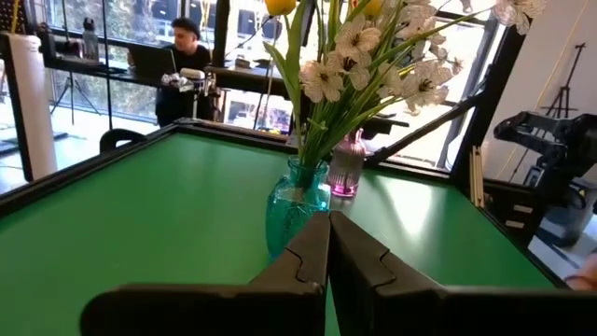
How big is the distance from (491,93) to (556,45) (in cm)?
314.6

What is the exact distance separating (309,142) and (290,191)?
0.206 ft

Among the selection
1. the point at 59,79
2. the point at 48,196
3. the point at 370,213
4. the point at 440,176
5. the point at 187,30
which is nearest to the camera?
the point at 48,196

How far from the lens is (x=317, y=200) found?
34.7 centimetres

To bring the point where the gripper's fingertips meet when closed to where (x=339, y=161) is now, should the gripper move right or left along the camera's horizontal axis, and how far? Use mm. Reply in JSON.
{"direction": "right", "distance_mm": 62}

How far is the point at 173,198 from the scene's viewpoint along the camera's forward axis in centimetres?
48.2

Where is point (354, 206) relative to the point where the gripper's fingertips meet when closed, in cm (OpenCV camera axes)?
(9.2, 4.8, 46.3)

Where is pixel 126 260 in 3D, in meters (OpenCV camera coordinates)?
(-0.196, 0.100, 0.336)

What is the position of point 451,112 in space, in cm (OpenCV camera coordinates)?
(35.3, -13.9, 70.7)

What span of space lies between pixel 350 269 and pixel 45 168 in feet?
8.351

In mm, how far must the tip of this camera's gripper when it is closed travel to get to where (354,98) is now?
201

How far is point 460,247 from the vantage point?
0.498 meters

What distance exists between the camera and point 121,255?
34.4cm

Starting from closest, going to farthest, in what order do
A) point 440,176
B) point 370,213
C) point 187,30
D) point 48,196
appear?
1. point 48,196
2. point 370,213
3. point 440,176
4. point 187,30

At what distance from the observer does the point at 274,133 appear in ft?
3.009

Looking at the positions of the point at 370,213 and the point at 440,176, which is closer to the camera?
the point at 370,213

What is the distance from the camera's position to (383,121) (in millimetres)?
1220

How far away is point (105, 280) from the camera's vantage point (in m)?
0.306

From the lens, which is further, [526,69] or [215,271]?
[526,69]

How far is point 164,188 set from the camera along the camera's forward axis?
1.660 ft

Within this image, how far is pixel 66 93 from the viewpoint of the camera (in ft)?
9.856

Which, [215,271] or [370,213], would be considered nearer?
[215,271]

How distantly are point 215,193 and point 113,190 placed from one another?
6.13 inches

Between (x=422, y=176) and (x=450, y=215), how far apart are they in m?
0.212

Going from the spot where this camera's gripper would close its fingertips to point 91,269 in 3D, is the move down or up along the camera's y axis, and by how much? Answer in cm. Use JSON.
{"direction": "down", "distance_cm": 8.4}

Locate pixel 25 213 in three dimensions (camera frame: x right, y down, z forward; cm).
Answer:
(-34.9, 5.3, 37.9)

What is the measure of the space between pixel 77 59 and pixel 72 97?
1100 mm
